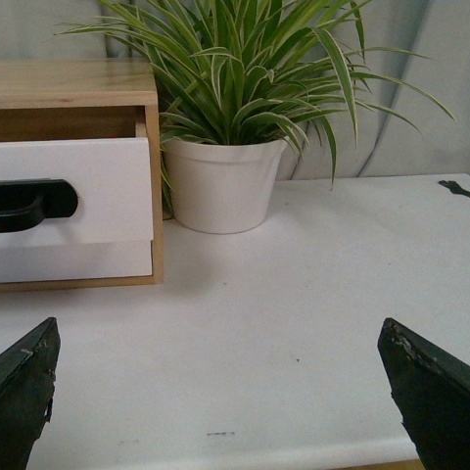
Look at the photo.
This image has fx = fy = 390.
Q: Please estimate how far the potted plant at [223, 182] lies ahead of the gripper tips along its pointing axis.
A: The approach depth from the fingertips to the potted plant at [223, 182] is about 0.388 meters.
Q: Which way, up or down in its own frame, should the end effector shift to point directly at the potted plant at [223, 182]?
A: To aim directly at the potted plant at [223, 182], the end effector must shift, in its own frame, down.
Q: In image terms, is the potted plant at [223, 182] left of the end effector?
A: No
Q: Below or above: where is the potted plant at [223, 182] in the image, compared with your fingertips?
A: In the image, the potted plant at [223, 182] is above the fingertips.
